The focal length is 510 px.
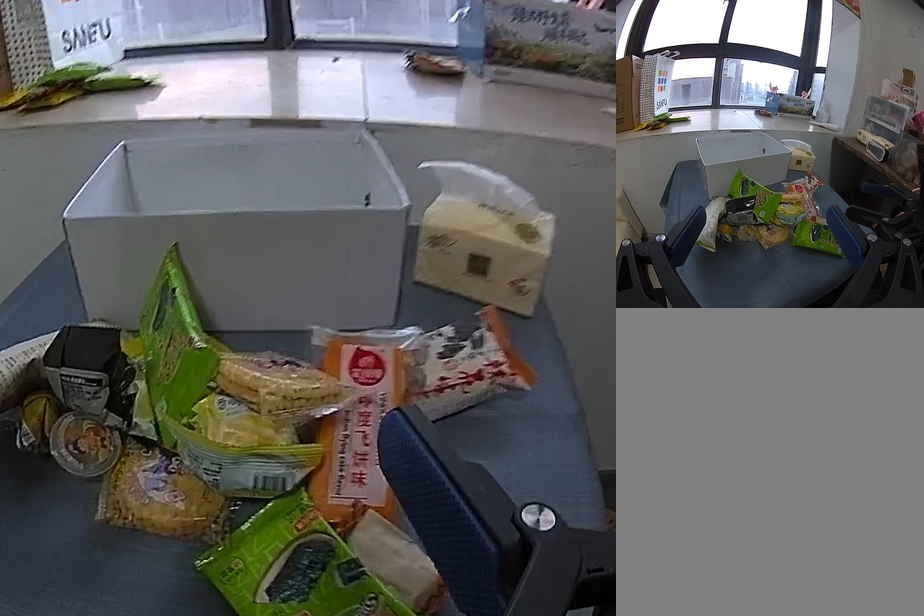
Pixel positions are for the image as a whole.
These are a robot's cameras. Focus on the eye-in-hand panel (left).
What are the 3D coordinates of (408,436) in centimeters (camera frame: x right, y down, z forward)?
(2.3, 2.7, 10.6)

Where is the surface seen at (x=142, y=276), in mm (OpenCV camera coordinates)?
(-140, -26, 414)

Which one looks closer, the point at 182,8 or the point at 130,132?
the point at 130,132

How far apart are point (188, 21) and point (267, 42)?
197mm

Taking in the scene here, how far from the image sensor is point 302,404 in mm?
285

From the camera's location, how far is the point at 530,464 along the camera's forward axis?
0.34 meters

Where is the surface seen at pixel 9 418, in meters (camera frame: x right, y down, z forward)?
(-0.229, 0.094, 0.344)

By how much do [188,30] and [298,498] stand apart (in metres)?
1.09

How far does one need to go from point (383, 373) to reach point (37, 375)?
0.25 metres

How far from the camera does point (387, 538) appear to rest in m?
0.27

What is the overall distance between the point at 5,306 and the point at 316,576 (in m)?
0.42

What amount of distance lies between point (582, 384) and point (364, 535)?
62.4 centimetres

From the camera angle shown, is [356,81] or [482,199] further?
[356,81]

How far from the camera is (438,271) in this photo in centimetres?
49.5

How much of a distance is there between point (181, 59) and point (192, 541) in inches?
38.07

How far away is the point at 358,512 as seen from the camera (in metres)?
0.29

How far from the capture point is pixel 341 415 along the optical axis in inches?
12.71

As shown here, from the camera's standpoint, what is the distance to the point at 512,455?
0.35 m

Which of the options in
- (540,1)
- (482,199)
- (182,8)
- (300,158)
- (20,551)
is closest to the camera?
(20,551)

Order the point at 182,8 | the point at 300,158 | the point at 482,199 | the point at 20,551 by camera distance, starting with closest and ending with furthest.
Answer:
1. the point at 20,551
2. the point at 482,199
3. the point at 300,158
4. the point at 182,8

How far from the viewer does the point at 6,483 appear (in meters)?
0.30

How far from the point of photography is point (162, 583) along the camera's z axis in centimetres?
26.1

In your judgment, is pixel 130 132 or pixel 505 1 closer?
pixel 130 132
